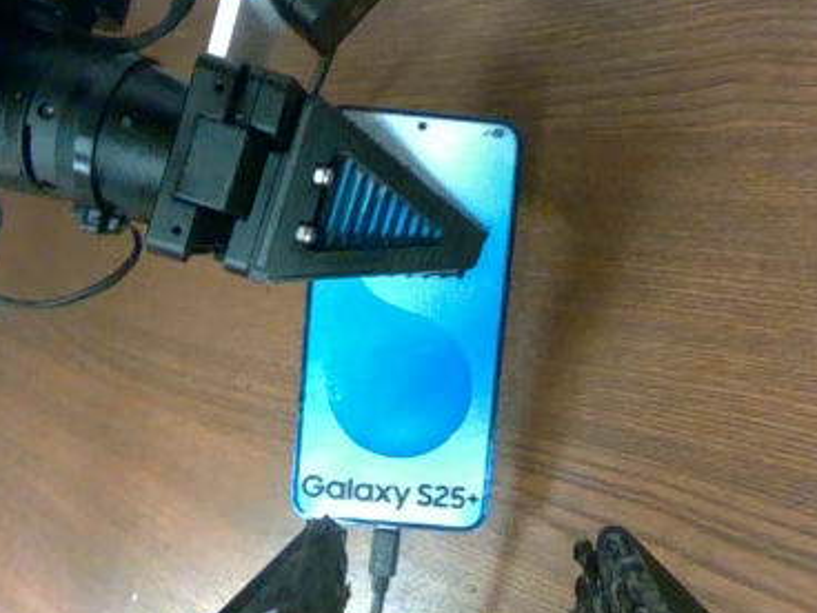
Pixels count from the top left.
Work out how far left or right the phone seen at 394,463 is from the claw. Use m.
0.031m to the left.

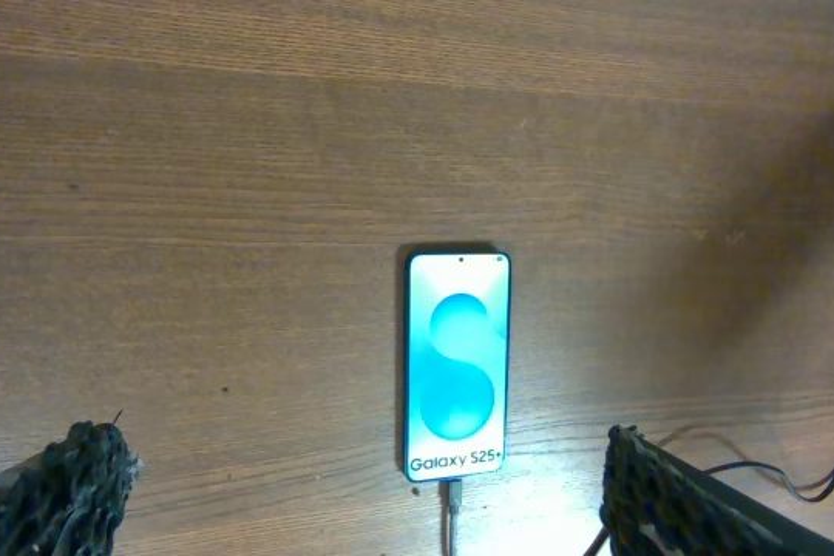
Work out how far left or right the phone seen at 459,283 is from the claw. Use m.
0.056m to the right.

